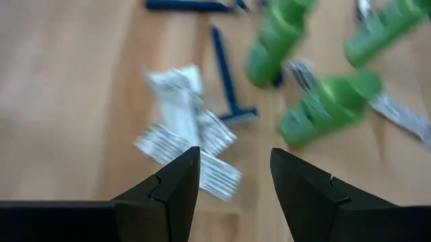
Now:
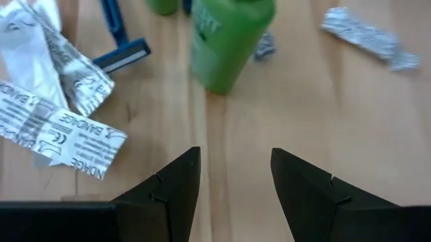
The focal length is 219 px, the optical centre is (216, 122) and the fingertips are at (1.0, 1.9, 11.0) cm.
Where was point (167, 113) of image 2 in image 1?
[260, 157]
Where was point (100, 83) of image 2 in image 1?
[222, 133]
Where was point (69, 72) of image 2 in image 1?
[202, 123]
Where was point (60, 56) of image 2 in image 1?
[197, 112]
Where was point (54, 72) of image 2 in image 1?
[193, 122]
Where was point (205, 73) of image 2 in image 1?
[295, 135]
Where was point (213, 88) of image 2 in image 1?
[294, 144]
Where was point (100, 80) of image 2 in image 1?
[222, 131]
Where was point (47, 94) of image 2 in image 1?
[187, 136]
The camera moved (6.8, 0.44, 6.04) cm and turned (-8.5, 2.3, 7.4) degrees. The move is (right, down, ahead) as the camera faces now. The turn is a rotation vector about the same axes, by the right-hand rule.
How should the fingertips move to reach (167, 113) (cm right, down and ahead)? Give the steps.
Match in image 1: (260, 157)
Lens distortion: small
Corrected for the turn = (260, 157) rotated by (8.5, -2.3, -7.4) degrees = (252, 119)
Disparity in x = 252 - 167 = 85 px
Pixels from centre = 252 - 216 = 36 px
Depth = (focal length * move right - pixels from centre * move ahead) / disparity = (219 * 6.8 - 36 * 6.04) / 85 = (1489.2 - 217.44) / 85 = 1271.76 / 85 = 15.0 cm
Right of the camera = (x - centre x) * depth / focal length = (167 - 216) * 15.0 / 219 = -3.4 cm
Down from the camera = (y - centre y) * depth / focal length = (113 - 122) * 15.0 / 219 = -0.6 cm
From the fingertips = (right, down, depth) - fingertips = (-3.4, -0.6, 15.0) - (1.0, 1.9, 11.0) = (-4.4, -2.5, 4.0) cm
Is that point where the fingertips would close? no
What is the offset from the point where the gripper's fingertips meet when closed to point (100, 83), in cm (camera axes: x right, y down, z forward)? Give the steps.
Match in image 1: (222, 133)
Lens distortion: small
Corrected for the turn = (222, 133) rotated by (8.5, -2.3, -7.4) degrees = (212, 100)
Disparity in x = 212 - 100 = 112 px
Pixels from centre = 212 - 216 = -4 px
Depth = (focal length * move right - pixels from centre * move ahead) / disparity = (219 * 6.8 - (-4) * 6.04) / 112 = (1489.2 - (-24.16)) / 112 = 1513.36 / 112 = 13.5 cm
Right of the camera: about -7.3 cm
Down from the camera: about -2.5 cm
From the fingertips = (right, down, depth) - fingertips = (-7.3, -2.5, 13.5) - (1.0, 1.9, 11.0) = (-8.3, -4.4, 2.5) cm
Is that point where the fingertips would close? no
